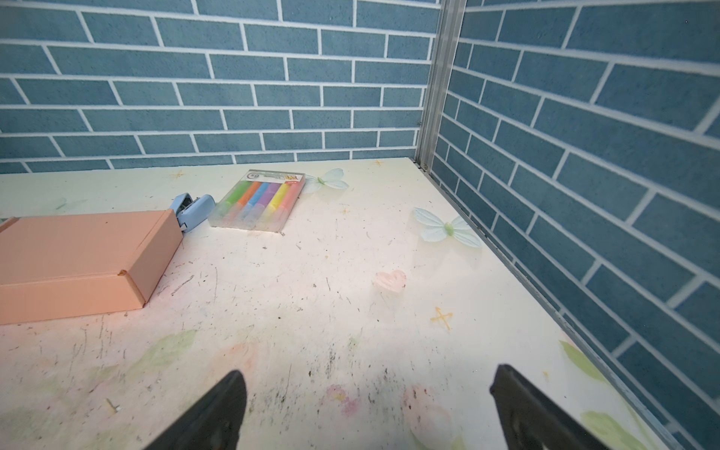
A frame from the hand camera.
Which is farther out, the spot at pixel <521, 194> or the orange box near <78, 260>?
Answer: The spot at pixel <521, 194>.
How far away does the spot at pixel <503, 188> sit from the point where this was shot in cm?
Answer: Approx. 41.0 cm.
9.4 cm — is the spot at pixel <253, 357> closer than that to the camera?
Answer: No.
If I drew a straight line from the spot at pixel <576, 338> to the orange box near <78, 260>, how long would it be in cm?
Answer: Approx. 54.1 cm.
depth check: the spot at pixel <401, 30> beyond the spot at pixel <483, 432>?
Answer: Yes.
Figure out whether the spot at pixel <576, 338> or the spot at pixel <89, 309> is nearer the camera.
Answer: The spot at pixel <89, 309>.
